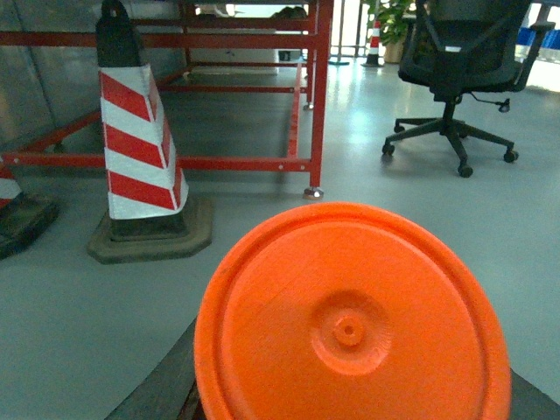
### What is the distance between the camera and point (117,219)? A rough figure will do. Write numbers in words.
Forty-one inches.

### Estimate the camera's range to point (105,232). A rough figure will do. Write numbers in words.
Forty-four inches.

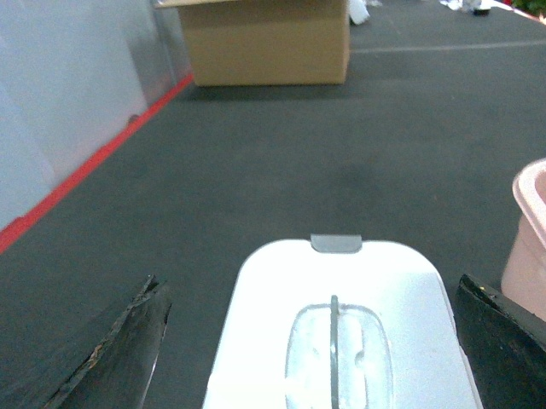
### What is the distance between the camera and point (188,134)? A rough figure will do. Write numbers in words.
Thirty-two inches.

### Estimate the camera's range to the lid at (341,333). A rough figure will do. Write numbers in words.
Fourteen inches.

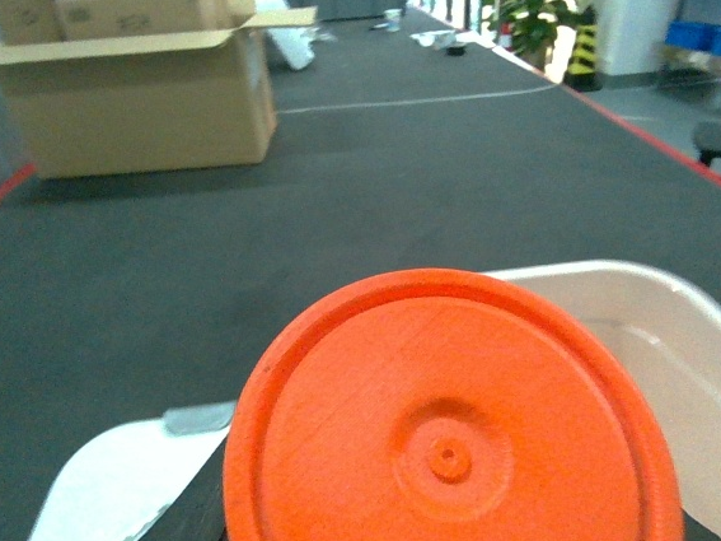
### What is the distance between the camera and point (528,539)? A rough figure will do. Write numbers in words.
Two inches.

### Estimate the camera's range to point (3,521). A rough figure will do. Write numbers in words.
Sixteen inches.

